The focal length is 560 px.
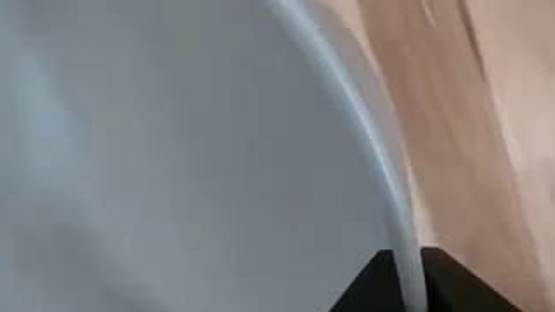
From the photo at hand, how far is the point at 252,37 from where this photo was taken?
135 millimetres

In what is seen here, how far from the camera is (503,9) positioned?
0.226 metres

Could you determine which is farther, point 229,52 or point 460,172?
point 460,172

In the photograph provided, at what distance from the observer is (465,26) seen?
0.235 m

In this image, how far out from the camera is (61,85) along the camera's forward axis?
176mm

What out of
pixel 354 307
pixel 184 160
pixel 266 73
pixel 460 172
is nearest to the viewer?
pixel 354 307

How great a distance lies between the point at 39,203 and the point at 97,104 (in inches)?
1.67

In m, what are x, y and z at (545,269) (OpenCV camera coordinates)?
(0.125, 0.053, 0.247)

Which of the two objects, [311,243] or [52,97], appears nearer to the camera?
[311,243]

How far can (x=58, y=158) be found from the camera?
18.7 cm

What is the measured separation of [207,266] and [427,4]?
0.146 metres

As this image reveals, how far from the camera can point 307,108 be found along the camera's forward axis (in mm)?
134

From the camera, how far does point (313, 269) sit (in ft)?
0.495

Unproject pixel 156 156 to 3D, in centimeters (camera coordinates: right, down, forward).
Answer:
(-3.5, 0.0, 17.5)

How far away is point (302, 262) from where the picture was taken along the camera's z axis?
15.3cm

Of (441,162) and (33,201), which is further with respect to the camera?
(441,162)

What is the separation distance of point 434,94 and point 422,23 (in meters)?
0.032

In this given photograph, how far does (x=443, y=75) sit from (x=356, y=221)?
0.135 meters

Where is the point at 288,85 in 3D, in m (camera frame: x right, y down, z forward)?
(0.003, -0.017, 0.135)

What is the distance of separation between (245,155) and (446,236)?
5.68 inches

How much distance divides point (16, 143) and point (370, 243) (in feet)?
0.387

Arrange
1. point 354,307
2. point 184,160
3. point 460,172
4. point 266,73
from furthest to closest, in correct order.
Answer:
point 460,172, point 184,160, point 266,73, point 354,307

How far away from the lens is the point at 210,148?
0.535 feet
